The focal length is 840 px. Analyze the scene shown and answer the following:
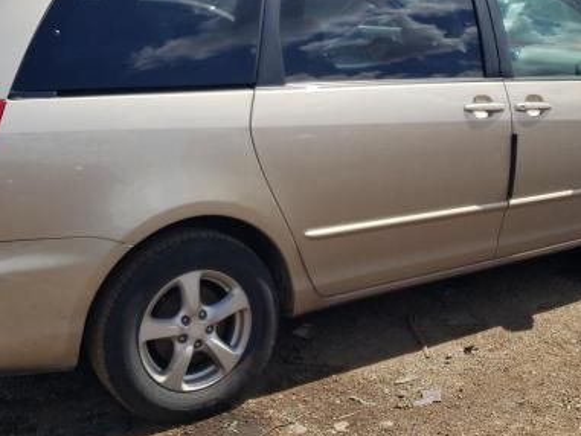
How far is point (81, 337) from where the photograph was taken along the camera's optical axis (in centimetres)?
305

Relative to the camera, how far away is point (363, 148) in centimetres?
347

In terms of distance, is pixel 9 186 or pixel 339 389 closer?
pixel 9 186

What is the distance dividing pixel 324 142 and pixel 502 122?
1.01 metres

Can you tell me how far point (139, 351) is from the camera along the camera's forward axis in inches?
124

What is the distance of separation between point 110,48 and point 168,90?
0.26 meters

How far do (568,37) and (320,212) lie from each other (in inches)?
73.0

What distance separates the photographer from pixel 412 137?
361 cm

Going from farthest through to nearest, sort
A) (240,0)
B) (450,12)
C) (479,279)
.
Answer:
(479,279), (450,12), (240,0)

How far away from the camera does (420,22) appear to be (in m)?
3.78

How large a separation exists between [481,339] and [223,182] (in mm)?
1730

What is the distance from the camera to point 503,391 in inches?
144

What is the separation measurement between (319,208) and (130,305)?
34.2 inches

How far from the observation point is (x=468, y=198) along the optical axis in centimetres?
390

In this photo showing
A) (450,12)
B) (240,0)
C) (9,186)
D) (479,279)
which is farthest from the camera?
(479,279)

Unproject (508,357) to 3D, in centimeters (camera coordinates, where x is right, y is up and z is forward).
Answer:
(101, -64, 398)

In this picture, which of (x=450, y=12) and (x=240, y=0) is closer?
(x=240, y=0)

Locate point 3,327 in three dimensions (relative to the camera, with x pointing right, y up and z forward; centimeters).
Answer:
(-99, -38, 288)

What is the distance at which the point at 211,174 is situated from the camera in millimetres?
3106

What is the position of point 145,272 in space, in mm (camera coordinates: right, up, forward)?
(-527, -196, 3054)

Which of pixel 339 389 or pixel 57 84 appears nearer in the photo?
pixel 57 84

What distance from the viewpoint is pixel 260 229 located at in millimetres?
3300

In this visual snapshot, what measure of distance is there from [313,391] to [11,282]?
1.43 meters
